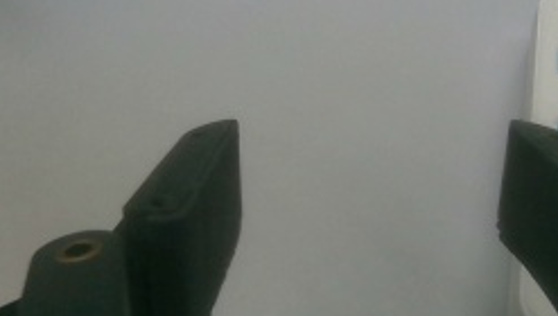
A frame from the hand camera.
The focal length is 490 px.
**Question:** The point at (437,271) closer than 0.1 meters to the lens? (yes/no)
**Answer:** No.

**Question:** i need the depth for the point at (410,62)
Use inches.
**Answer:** Looks like 9.8 inches.

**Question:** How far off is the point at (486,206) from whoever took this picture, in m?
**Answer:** 0.193 meters from the camera.

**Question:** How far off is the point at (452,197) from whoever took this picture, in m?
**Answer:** Roughly 0.198 meters.

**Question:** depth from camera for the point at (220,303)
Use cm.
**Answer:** Close to 19.2 centimeters.

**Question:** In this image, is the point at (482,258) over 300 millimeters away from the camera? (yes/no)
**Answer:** No.

